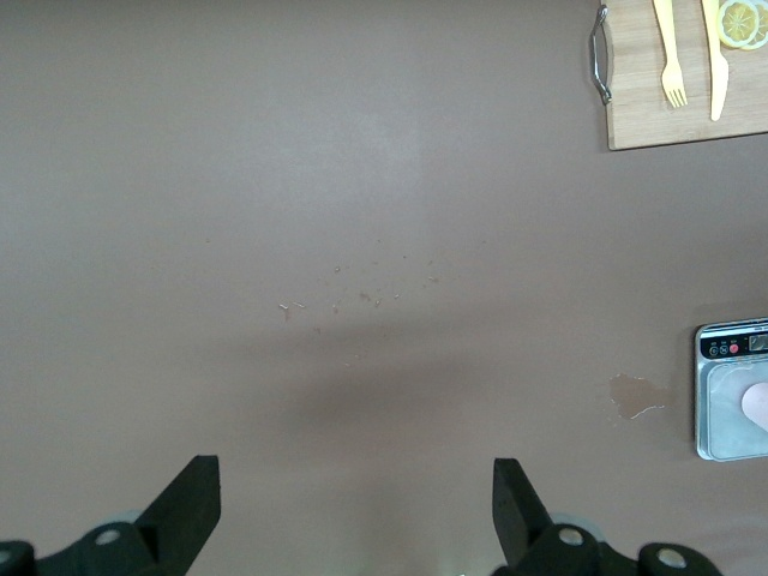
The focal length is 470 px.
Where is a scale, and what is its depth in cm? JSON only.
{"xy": [732, 389], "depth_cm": 64.5}
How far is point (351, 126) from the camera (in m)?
0.59
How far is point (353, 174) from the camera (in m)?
0.60
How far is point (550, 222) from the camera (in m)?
0.63
